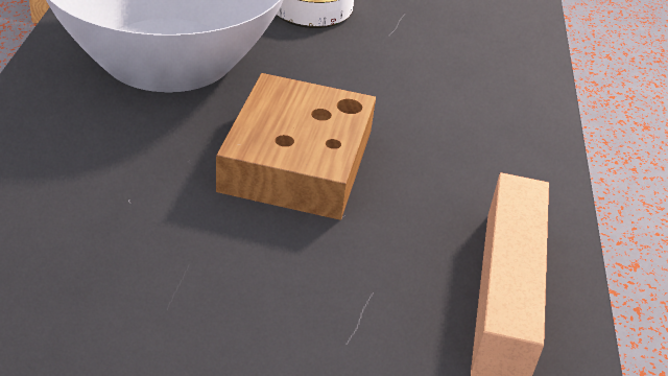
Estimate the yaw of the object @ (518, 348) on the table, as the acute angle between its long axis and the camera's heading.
roughly 7 deg
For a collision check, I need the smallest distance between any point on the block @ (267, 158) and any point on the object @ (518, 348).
roughly 0.11 m
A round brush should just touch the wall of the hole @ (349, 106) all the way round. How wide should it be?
roughly 0.02 m
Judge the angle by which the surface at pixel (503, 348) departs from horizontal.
roughly 90 deg
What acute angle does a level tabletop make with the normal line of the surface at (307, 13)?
roughly 0 deg
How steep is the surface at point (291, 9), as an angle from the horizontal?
roughly 90 deg
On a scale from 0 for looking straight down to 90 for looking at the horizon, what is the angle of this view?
roughly 50 deg
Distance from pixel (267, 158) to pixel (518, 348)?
roughly 0.23 m
